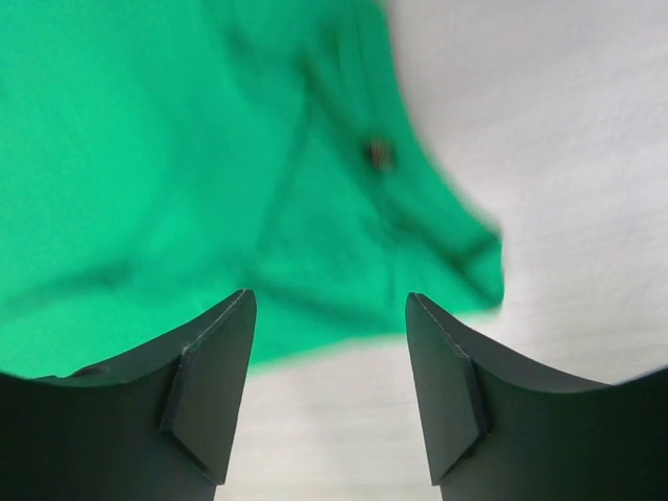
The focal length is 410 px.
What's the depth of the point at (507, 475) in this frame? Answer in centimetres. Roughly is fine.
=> Around 7 centimetres.
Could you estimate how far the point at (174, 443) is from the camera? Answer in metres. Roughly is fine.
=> Estimated at 0.08 metres.
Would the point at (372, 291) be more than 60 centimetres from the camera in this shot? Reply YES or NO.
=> NO
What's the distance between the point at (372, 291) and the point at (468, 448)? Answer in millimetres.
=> Estimated: 174 millimetres.
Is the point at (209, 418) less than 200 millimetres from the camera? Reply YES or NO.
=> YES
